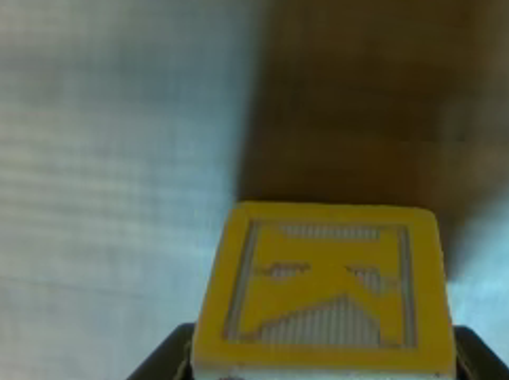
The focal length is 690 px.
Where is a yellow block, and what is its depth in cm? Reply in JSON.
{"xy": [326, 288], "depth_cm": 8.3}
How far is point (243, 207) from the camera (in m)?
0.096
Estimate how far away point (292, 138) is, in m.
0.095
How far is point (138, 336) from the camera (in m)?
0.120
